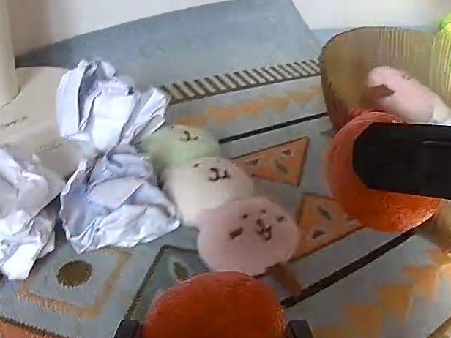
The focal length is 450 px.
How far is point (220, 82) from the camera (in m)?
0.376
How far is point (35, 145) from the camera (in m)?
0.262
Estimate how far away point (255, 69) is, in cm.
40.2
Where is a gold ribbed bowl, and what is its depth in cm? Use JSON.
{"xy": [444, 64], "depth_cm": 34.9}
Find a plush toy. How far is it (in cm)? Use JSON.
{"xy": [200, 186], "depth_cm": 23.0}
